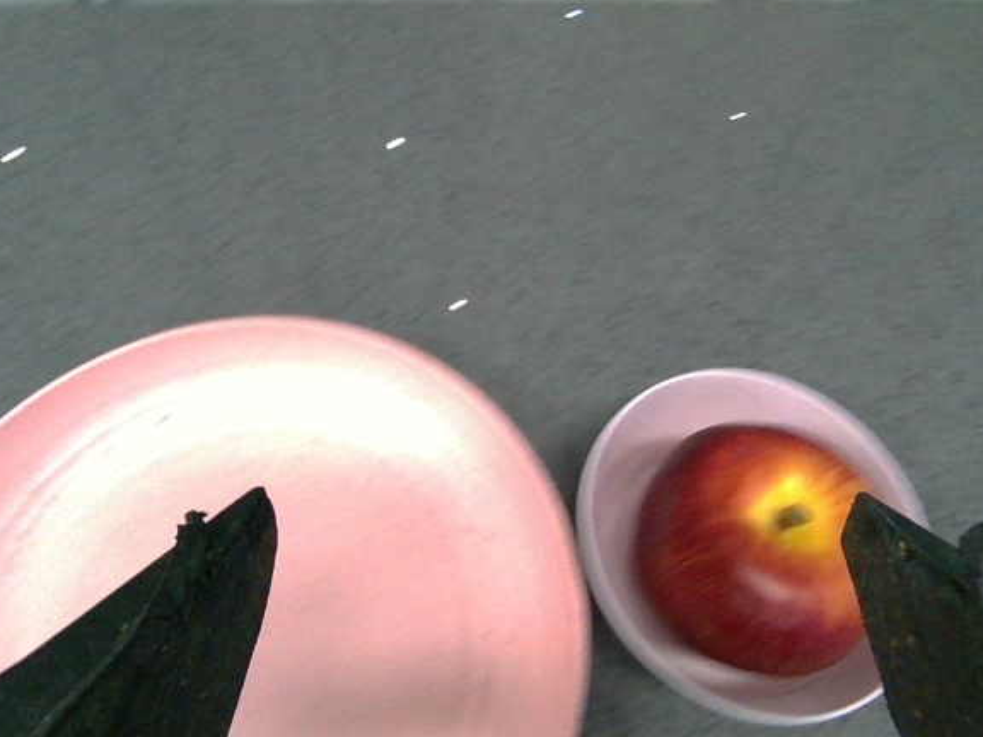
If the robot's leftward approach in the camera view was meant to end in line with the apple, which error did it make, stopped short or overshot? Overshot
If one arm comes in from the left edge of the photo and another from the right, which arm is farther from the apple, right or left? Left
